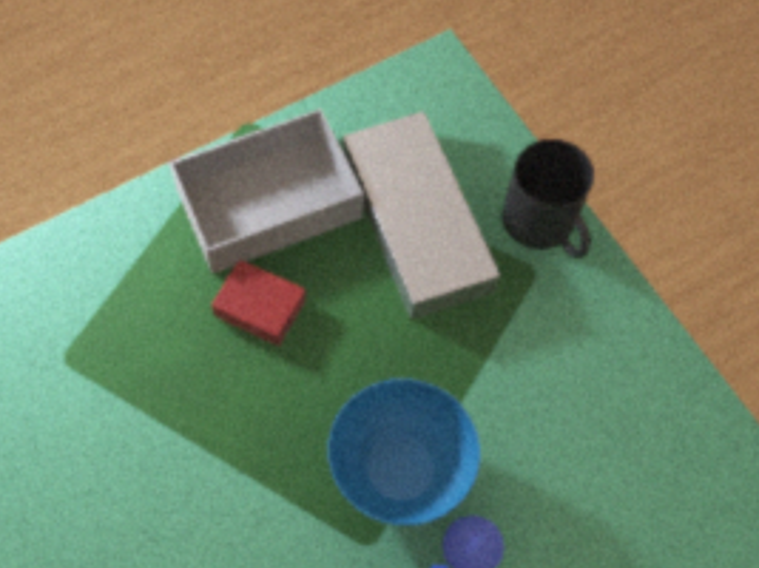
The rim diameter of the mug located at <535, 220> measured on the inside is 7.9 cm.
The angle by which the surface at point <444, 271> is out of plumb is 90 deg.
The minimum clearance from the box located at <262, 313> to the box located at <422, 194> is 9.7 cm.
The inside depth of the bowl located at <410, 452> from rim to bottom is 6.0 cm.
